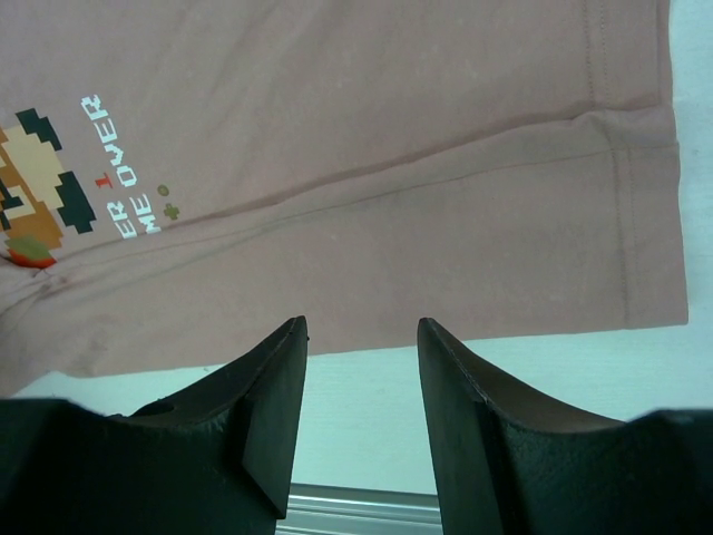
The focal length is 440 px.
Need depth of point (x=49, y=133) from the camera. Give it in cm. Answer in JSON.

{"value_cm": 27.3}

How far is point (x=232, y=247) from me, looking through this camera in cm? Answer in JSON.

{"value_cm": 27.5}

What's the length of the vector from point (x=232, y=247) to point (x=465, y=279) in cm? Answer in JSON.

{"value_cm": 14.4}

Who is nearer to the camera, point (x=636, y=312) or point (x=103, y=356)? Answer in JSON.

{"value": "point (x=636, y=312)"}

